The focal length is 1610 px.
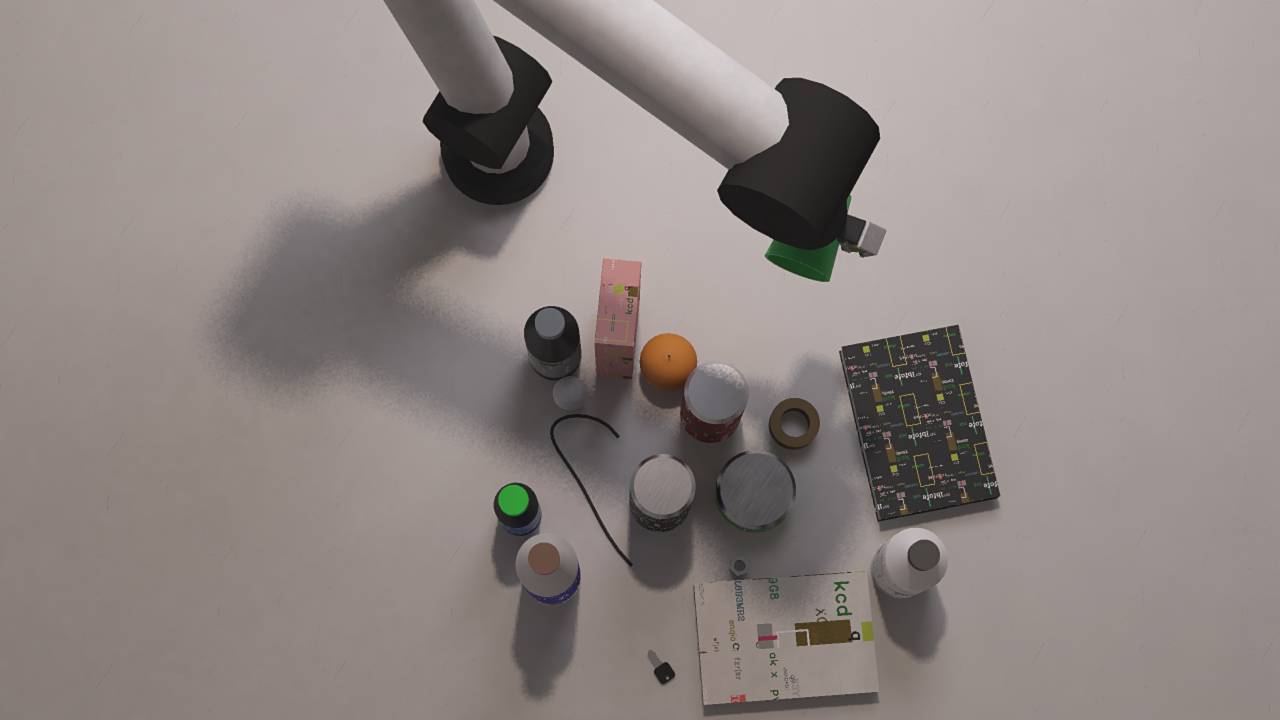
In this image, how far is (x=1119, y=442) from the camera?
5.768 ft

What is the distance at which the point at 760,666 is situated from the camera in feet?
5.516

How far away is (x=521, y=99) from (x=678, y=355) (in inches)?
12.40

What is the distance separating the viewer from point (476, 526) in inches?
68.10

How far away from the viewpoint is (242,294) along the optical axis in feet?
5.849

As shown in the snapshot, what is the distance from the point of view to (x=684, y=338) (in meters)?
1.736

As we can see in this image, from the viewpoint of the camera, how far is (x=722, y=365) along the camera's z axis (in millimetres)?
1647

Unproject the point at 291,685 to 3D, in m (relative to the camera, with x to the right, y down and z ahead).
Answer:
(-0.365, 0.341, 1.691)

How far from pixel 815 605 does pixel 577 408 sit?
0.328m

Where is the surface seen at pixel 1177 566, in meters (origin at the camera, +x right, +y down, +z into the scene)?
(0.576, 0.221, 1.729)

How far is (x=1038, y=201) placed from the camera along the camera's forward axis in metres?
1.818

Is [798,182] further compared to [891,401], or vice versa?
[891,401]

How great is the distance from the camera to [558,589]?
157.5 centimetres

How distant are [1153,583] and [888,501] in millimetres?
297

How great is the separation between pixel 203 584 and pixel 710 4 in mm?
861

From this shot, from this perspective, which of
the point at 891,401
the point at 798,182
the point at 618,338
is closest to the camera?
the point at 798,182

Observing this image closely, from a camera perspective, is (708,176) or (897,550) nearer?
(897,550)
